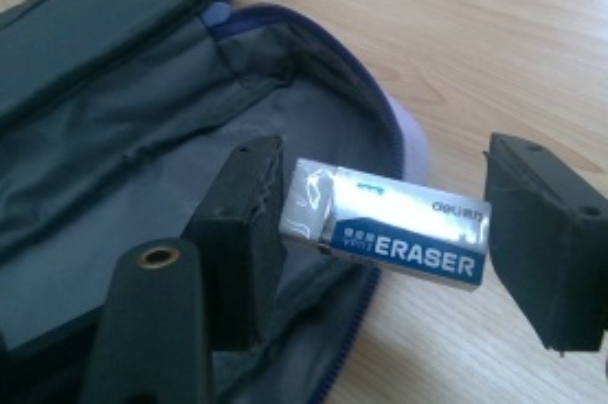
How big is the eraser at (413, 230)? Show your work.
True size ≈ 3.6 cm
Endpoints: (285, 199), (486, 248)
Size in the image = √((486 - 285)² + (248 - 199)²) = 207 px
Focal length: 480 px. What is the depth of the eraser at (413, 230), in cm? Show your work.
Distance from the camera = focal length × true size / size in the image = 480 × 3.6 / 207 = 8.3 cm
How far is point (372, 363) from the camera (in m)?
0.16
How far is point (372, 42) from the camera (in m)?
0.24
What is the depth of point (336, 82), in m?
0.21
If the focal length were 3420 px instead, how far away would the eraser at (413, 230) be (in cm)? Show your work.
Distance from the camera = focal length × true size / size in the image = 3420 × 3.6 / 207 = 59.5 cm
